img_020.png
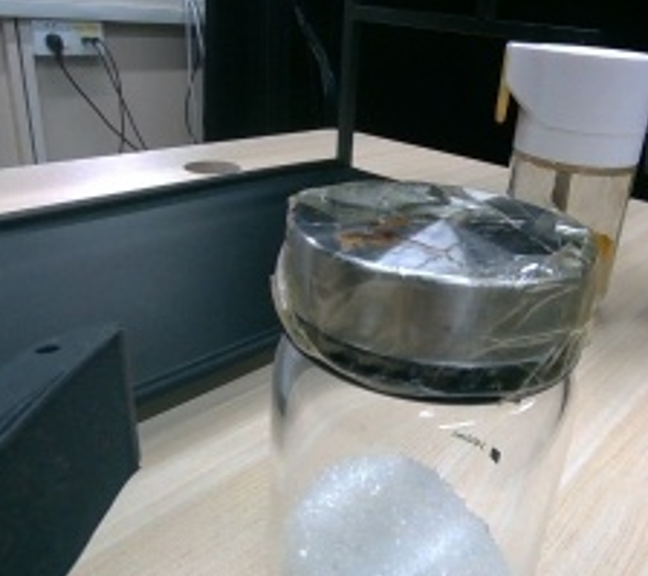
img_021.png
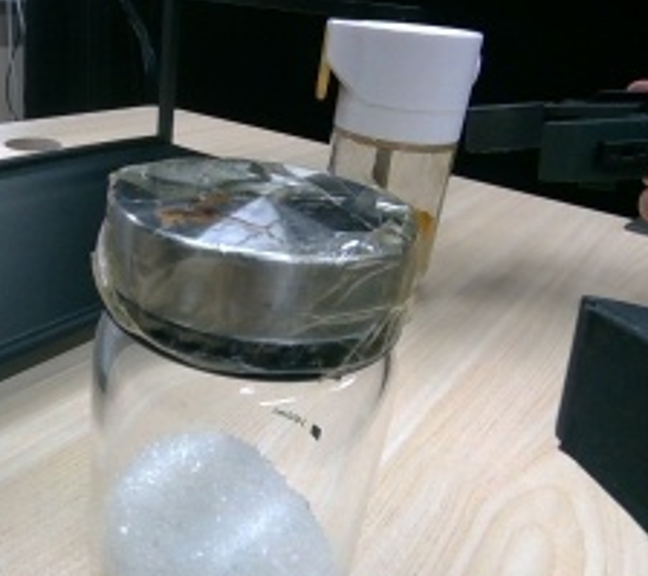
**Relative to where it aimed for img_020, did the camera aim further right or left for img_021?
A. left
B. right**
B

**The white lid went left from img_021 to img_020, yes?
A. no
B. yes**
A

